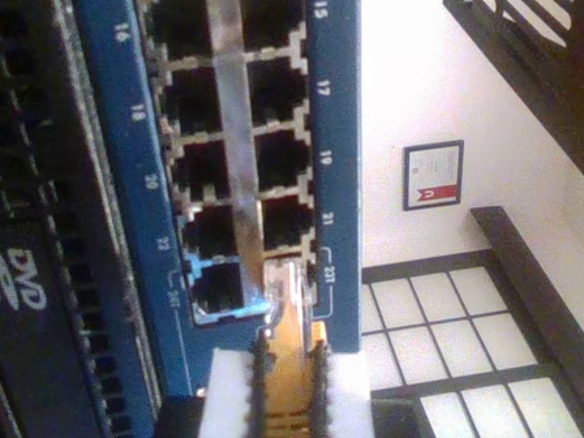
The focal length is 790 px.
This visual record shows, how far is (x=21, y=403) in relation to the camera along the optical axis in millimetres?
154

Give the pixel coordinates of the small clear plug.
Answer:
[287, 293]

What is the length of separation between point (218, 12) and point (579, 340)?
427.4cm

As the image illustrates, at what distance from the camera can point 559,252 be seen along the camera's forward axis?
4771 millimetres

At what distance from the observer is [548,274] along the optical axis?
15.255ft

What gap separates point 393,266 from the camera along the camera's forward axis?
4.809 m

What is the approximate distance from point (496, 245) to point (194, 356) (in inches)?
189.36

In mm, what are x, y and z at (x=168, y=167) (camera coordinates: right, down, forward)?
(-22, -9, 142)

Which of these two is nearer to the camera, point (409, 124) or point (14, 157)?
point (14, 157)

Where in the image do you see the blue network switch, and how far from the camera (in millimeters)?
(333, 81), 135 millimeters

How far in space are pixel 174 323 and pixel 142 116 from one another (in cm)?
4.9

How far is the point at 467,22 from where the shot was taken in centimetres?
55.1

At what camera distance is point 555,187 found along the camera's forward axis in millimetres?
4867

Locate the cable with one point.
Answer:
(290, 408)

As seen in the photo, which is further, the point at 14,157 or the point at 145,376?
the point at 145,376

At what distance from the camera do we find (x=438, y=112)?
4.378 meters

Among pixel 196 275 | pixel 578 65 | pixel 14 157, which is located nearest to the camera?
pixel 14 157

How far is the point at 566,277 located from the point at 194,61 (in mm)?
4750

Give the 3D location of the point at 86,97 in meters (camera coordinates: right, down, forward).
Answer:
(-0.032, -0.019, 0.122)

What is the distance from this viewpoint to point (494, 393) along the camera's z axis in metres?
3.903
